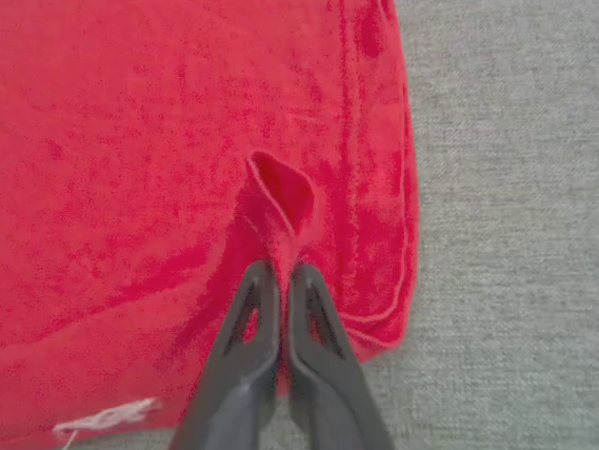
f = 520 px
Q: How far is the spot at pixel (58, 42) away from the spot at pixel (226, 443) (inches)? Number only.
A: 7.0
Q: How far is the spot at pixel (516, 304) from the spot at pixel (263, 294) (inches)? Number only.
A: 2.6
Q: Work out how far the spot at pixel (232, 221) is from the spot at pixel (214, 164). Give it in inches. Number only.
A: 0.8
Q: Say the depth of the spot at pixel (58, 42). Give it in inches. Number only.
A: 7.5
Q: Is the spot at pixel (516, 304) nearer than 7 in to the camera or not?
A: Yes.
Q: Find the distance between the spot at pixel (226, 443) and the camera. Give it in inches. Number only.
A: 2.6
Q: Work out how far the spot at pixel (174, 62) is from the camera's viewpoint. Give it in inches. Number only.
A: 6.9
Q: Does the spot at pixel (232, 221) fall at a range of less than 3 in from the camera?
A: No.
